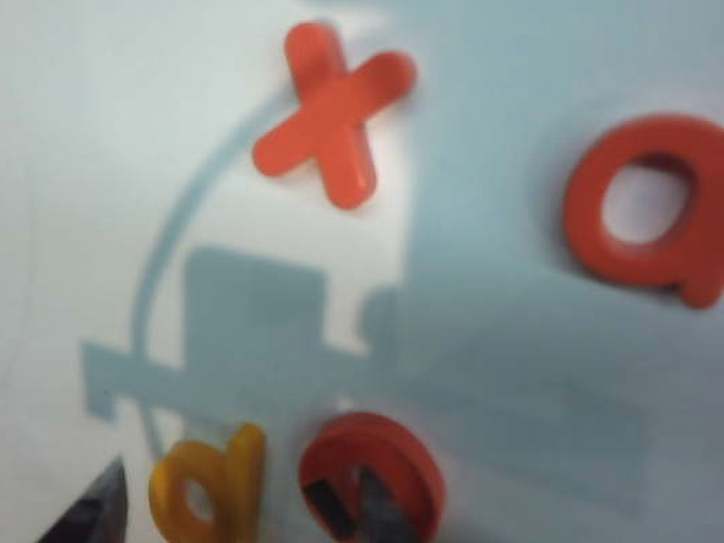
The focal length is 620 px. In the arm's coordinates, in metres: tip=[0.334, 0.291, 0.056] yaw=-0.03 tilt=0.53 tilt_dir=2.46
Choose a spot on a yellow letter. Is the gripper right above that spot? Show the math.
Yellow letter: at (210, 493)
Where the gripper would land: (296, 418)
Error right in the picture: about -0.016 m
Error up in the picture: about -0.019 m
Picture right, in the arm's axes = (cos(yaw), sin(yaw)) = (cos(-0.03), sin(-0.03)) = (1.000, -0.030)
Picture up, in the arm's axes = (-sin(yaw), cos(yaw)) = (0.030, 1.000)
Move = error right * picture right + error up * picture up = -0.016 * (1.000, -0.030) + (-0.019) * (0.030, 1.000) = (-0.017, -0.019) m
Goal = tip + move = (0.334, 0.291) + (-0.017, -0.019) = (0.317, 0.272) m
Length of the move = sqrt((-0.017)^2 + (-0.019)^2) = 0.025 m
Lined up (within 0.02 m)? 0.025 >= 0.02, so no
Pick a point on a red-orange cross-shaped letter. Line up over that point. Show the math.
Red-orange cross-shaped letter: at (332, 114)
Where the gripper would land: (296, 418)
Error right in the picture: about 0.008 m
Error up in the picture: about 0.055 m
Picture right, in the arm's axes = (cos(yaw), sin(yaw)) = (cos(-0.03), sin(-0.03)) = (1.000, -0.030)
Picture up, in the arm's axes = (-sin(yaw), cos(yaw)) = (0.030, 1.000)
Move = error right * picture right + error up * picture up = 0.008 * (1.000, -0.030) + 0.055 * (0.030, 1.000) = (0.010, 0.055) m
Goal = tip + move = (0.334, 0.291) + (0.010, 0.055) = (0.344, 0.346) m
Length of the move = sqrt(0.010^2 + 0.055^2) = 0.056 m
Lined up to begin with (within 0.02 m)? 0.056 >= 0.02, so no
